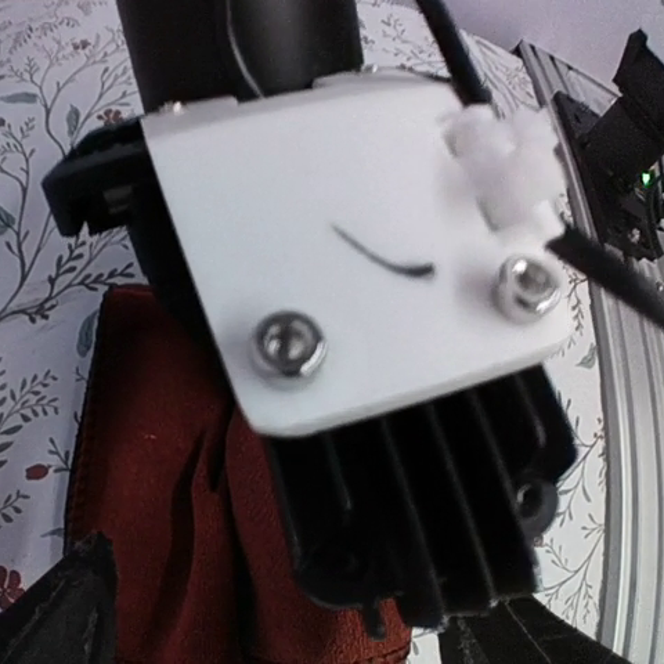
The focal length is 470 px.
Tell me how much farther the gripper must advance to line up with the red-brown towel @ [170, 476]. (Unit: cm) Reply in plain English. Something like 6 centimeters.
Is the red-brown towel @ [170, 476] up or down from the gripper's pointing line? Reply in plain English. Move the gripper down.
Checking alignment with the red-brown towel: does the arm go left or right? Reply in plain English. Left.
